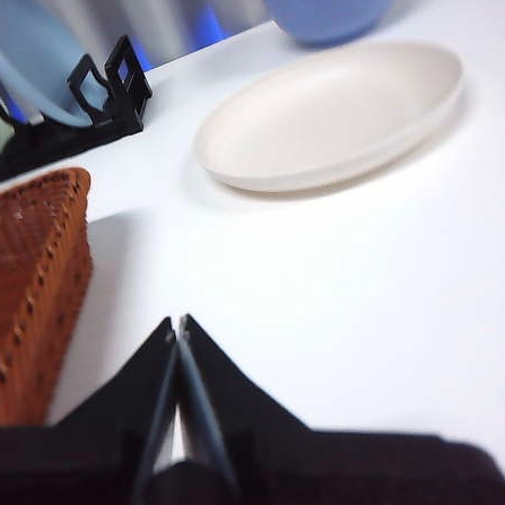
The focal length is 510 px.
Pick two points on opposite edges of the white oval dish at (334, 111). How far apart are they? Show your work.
Physical size ≈ 19.3 cm
Edge pixels: (194, 152), (462, 85)
Size in the image = sqrt((462 - 194)^2 + (152 - 85)^2) = 276 px
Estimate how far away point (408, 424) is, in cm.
20.1
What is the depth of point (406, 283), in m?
0.256
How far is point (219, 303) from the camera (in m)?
0.298
